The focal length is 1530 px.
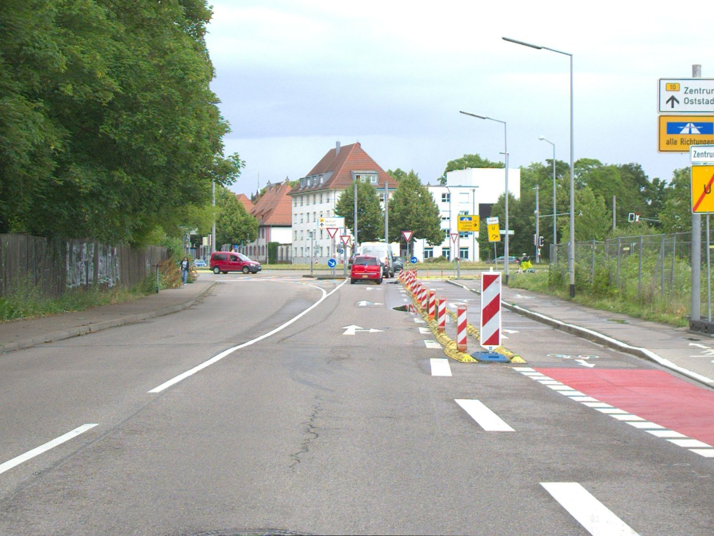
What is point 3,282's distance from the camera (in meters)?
34.4

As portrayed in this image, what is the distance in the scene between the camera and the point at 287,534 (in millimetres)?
8044

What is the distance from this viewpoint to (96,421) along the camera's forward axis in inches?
515

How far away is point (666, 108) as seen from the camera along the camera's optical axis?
97.8 ft

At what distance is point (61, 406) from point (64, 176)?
2369cm

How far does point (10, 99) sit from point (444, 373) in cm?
1001

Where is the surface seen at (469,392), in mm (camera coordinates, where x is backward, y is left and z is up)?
(-16416, -1203, -1328)

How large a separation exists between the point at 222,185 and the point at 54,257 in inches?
486

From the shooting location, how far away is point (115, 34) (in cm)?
3696

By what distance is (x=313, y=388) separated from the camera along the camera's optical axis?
1651 centimetres

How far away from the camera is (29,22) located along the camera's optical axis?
2552 cm

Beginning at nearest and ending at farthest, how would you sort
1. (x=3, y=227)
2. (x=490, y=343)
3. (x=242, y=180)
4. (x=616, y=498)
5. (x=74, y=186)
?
(x=616, y=498), (x=490, y=343), (x=74, y=186), (x=3, y=227), (x=242, y=180)

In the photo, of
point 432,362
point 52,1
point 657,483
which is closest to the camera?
point 657,483

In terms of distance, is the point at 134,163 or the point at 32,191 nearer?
the point at 32,191

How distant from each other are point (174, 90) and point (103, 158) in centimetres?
249

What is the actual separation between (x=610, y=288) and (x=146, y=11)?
1841cm

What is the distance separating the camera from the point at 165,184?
135ft

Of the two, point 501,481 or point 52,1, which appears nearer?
point 501,481

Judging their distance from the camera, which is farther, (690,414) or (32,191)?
(32,191)

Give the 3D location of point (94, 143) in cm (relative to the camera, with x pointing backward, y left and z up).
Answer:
(-3825, 658, 311)

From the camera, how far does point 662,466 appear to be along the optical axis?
35.2 feet

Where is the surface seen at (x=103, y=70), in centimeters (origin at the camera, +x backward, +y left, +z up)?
(-3253, 541, 418)

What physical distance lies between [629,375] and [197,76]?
2317cm
